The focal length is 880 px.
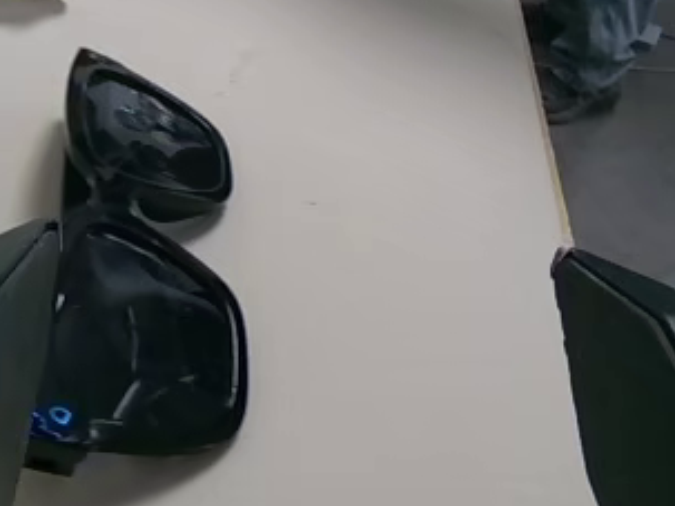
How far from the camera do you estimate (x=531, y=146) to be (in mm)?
326

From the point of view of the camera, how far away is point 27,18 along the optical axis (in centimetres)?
32.9

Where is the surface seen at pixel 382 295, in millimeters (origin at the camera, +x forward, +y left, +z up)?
(257, -12, -12)

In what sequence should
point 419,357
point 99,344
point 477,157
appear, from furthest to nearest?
point 477,157, point 419,357, point 99,344

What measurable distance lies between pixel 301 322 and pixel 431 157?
0.095 metres

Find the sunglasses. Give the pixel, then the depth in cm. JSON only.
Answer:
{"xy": [143, 250], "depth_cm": 22.2}

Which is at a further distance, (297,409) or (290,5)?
(290,5)

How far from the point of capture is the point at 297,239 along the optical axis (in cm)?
26.7

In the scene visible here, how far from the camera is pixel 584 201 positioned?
156.4 centimetres

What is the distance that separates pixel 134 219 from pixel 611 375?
14.5 centimetres

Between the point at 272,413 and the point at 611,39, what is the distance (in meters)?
1.572

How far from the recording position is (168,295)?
0.218 metres

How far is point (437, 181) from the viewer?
300 millimetres

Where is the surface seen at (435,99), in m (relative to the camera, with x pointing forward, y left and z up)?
(0.338, -0.036, 0.059)

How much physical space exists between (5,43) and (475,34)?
19.5 cm

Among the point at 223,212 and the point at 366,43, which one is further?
the point at 366,43

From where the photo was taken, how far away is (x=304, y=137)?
30.5 cm

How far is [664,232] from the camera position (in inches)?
60.44
